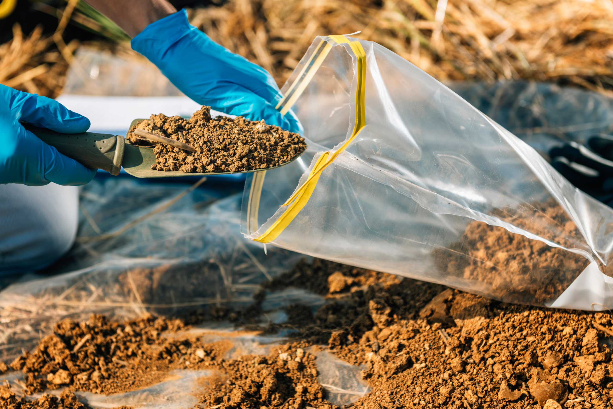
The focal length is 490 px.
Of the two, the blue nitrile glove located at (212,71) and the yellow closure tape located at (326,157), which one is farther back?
The blue nitrile glove
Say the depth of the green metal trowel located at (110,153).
Approx. 43.1 centimetres
